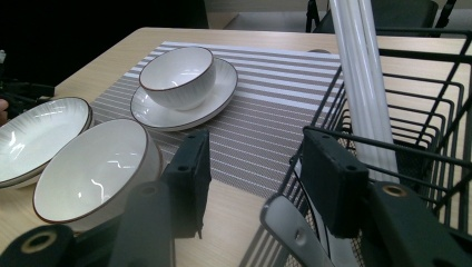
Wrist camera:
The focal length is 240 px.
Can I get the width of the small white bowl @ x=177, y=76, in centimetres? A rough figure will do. 12 cm
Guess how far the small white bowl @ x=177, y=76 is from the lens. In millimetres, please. 397 mm
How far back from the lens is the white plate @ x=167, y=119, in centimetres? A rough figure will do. 39 cm
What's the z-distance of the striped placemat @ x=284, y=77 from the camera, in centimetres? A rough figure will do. 41 cm
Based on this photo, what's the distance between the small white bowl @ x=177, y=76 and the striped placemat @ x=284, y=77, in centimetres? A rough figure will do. 18 cm
